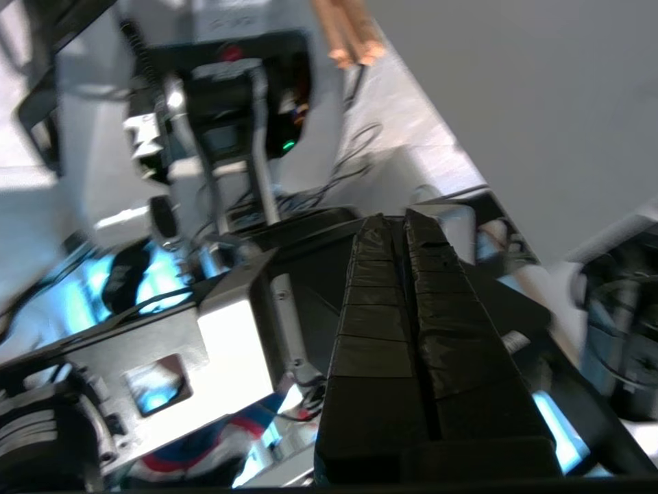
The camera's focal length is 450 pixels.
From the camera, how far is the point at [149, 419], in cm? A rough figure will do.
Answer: 45 cm
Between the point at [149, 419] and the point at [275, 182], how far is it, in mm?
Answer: 620 mm
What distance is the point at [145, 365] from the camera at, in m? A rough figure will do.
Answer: 0.43 m
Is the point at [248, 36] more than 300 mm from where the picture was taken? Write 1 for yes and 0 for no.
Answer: 1
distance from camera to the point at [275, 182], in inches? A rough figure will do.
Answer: 39 in
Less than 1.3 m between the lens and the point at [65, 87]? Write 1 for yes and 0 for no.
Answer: 1
